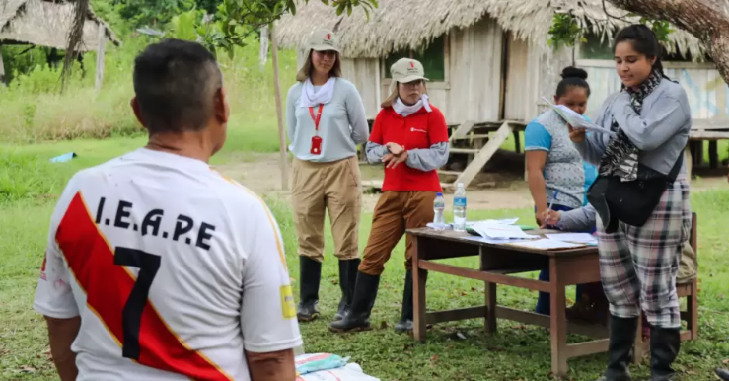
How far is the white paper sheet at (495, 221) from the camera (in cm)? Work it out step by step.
Opposite edges: (465, 223), (517, 220)
Actual size ~ 35.9 cm
Size in the image = sqrt((517 - 465)**2 + (223 - 220)**2) = 52 px
Focal length ~ 890 px
Depth = focal length * actual size / size in the image = 890 * 35.9 / 52 = 614.4 cm
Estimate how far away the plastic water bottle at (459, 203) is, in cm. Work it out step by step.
Opposite edges: (460, 181), (459, 230)
Actual size ~ 34.1 cm
Size in the image = sqrt((460 - 459)**2 + (230 - 181)**2) = 49 px
Depth = focal length * actual size / size in the image = 890 * 34.1 / 49 = 619.4 cm
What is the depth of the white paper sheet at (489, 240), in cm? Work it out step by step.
Opposite edges: (462, 237), (522, 241)
Actual size ~ 37.3 cm
Size in the image = sqrt((522 - 462)**2 + (241 - 237)**2) = 60 px
Depth = focal length * actual size / size in the image = 890 * 37.3 / 60 = 553.3 cm
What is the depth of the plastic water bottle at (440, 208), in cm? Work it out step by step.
Opposite edges: (438, 192), (439, 229)
Actual size ~ 25.5 cm
Size in the image = sqrt((439 - 438)**2 + (229 - 192)**2) = 37 px
Depth = focal length * actual size / size in the image = 890 * 25.5 / 37 = 613.4 cm
